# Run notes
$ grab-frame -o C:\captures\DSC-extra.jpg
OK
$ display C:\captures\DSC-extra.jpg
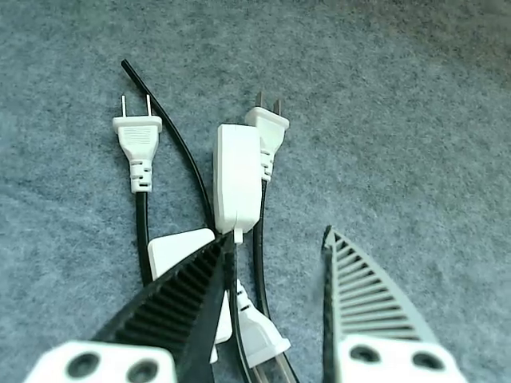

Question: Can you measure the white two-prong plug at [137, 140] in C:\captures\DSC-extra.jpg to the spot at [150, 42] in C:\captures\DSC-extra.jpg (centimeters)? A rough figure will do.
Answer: 7 centimeters

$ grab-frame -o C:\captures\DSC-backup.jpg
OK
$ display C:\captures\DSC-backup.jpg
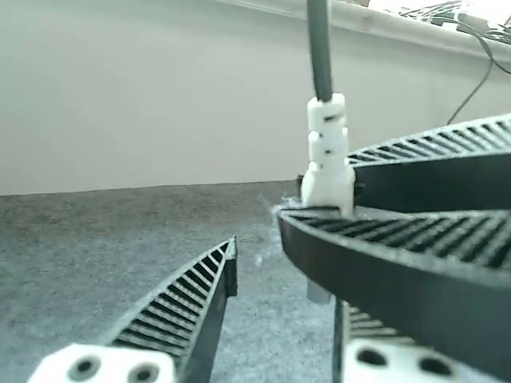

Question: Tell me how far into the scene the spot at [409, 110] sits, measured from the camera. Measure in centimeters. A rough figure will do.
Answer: 60 centimeters

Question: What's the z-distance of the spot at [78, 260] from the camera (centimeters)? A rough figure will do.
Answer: 35 centimeters

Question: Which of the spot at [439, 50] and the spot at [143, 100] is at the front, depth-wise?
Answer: the spot at [143, 100]

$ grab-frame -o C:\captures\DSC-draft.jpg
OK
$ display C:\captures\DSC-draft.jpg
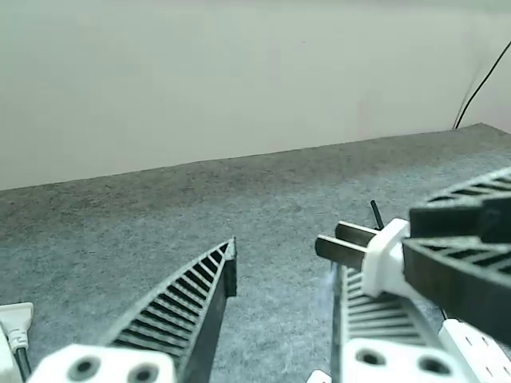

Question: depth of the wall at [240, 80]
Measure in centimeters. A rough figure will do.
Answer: 46 centimeters

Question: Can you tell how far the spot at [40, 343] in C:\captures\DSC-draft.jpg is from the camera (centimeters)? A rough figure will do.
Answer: 24 centimeters

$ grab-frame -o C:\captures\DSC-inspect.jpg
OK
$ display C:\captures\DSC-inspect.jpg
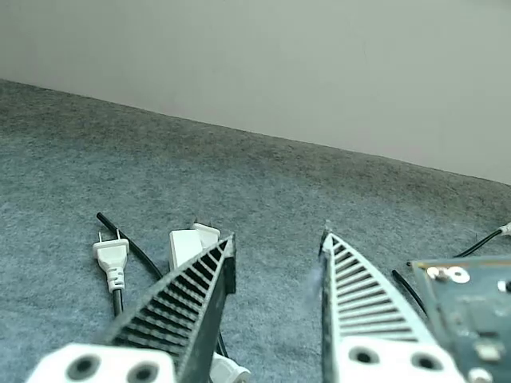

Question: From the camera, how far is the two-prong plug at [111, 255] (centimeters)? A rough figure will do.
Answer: 24 centimeters

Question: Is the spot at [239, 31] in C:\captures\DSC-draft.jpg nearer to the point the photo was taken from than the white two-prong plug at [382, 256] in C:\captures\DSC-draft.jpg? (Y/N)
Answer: N

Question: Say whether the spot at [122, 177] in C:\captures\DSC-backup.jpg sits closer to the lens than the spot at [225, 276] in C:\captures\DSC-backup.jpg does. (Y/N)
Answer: N

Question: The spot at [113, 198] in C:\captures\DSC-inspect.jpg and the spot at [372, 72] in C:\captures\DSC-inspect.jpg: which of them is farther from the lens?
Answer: the spot at [372, 72] in C:\captures\DSC-inspect.jpg

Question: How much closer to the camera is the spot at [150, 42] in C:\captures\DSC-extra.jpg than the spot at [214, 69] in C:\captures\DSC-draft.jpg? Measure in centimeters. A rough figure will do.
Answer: 23 centimeters

